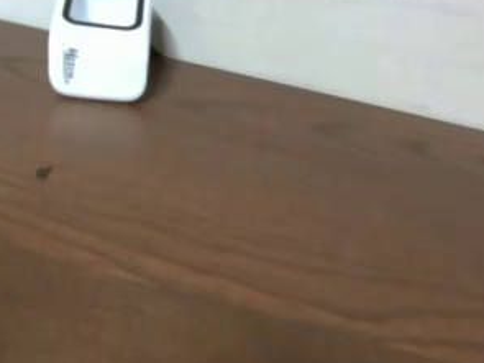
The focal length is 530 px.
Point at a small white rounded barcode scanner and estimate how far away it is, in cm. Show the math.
Pixel: (102, 12)
Edge pixels: (49, 31), (149, 40)
Apparent size = √((149 − 49)² + (40 − 31)²) = 100 px
Real size ≈ 8.6 cm
Distance from the camera = focal length × real size ÷ apparent size = 530 × 8.6 ÷ 100 = 45.6 cm
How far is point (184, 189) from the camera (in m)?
0.40
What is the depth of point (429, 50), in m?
0.54
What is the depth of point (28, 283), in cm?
30.2
